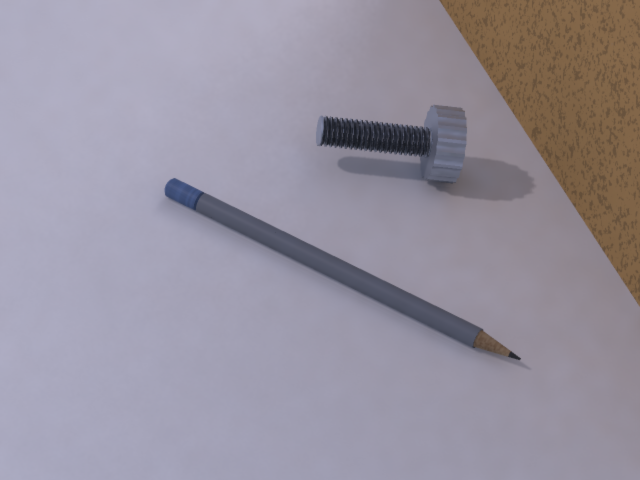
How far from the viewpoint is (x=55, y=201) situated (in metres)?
0.749

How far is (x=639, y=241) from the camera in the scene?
761 millimetres

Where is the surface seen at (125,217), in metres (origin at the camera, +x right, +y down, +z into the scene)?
(-0.069, -0.008, 0.749)

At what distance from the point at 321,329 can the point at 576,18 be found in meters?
0.174

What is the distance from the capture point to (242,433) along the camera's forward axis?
0.663m

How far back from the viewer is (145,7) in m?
0.877

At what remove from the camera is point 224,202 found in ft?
2.478

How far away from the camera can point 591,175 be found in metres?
0.795

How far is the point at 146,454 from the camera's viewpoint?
647mm

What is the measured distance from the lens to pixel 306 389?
2.255 ft

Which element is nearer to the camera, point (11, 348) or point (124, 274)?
point (11, 348)

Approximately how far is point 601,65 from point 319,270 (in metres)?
0.137

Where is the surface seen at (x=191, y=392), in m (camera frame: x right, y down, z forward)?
(-0.041, 0.049, 0.675)

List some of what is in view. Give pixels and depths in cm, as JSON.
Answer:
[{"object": "pen", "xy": [335, 268], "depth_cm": 73.6}]

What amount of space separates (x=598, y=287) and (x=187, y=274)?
0.497ft

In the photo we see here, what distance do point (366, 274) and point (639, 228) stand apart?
103mm

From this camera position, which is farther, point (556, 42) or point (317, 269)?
point (556, 42)

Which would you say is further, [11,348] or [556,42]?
[556,42]
